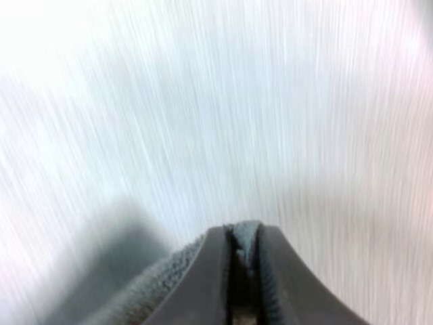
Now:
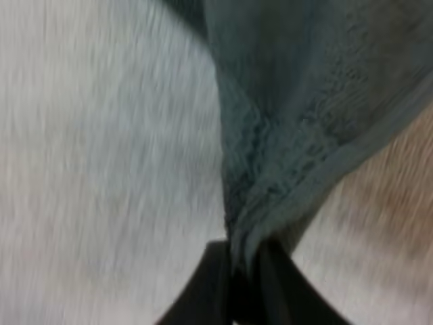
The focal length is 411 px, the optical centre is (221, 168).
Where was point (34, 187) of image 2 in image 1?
out of view
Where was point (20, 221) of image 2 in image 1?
out of view
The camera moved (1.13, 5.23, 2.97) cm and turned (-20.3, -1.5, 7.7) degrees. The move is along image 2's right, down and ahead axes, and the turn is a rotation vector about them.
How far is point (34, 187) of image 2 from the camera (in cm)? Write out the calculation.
Match in image 1: out of view, so can't triangulate
Depth by eye ≈ 27.2 cm
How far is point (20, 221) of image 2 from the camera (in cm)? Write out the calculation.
Match in image 1: out of view, so can't triangulate
Depth by eye ≈ 27.6 cm
